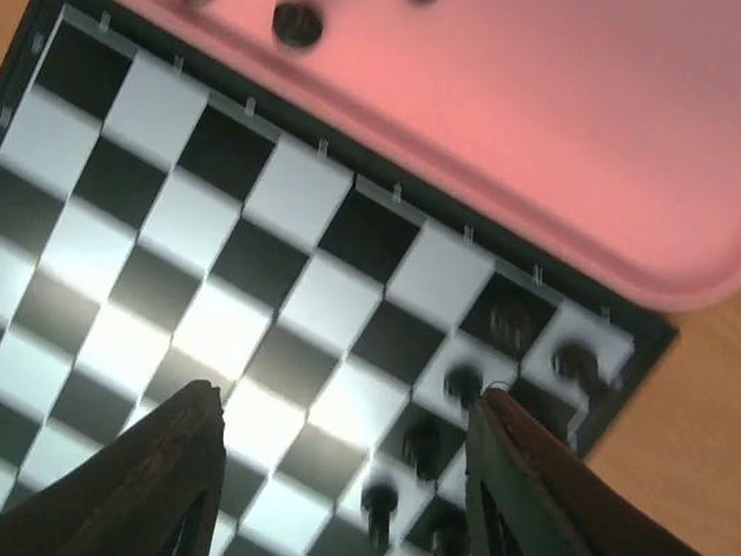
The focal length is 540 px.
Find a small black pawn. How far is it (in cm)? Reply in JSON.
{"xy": [297, 24], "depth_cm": 20.3}
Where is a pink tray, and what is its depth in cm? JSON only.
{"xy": [588, 83], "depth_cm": 20.9}
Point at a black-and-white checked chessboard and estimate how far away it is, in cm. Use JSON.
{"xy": [149, 228], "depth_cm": 21.5}
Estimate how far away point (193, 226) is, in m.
0.214
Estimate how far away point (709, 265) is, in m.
0.217
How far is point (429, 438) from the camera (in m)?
0.224
